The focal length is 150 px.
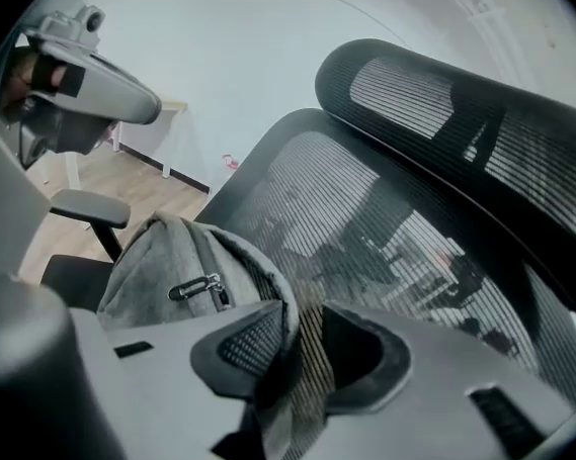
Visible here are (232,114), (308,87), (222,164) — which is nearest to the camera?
(308,87)

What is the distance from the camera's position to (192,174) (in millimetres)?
1308

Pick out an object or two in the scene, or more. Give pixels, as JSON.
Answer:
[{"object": "backpack", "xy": [170, 264]}]

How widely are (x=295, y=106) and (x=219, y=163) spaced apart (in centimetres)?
78.2

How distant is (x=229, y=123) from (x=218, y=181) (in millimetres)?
511

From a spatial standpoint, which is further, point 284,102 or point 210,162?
point 210,162

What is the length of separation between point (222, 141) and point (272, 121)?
452 mm

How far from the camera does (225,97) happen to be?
3.035ft

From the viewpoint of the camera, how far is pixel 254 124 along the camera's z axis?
104.3 cm

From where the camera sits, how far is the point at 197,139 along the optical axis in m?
1.119

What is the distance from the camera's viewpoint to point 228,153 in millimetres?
1181

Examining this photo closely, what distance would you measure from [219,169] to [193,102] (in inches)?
24.54

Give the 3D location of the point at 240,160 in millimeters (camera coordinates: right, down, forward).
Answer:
(-409, -589, 1209)

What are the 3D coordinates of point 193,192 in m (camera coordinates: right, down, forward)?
(-0.893, -0.349, 1.316)

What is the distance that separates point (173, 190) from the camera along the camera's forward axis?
123.4 centimetres

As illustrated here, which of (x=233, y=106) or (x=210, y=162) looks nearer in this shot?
(x=233, y=106)

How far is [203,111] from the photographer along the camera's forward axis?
0.987 meters

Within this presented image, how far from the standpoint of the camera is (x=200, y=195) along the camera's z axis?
1.329 m
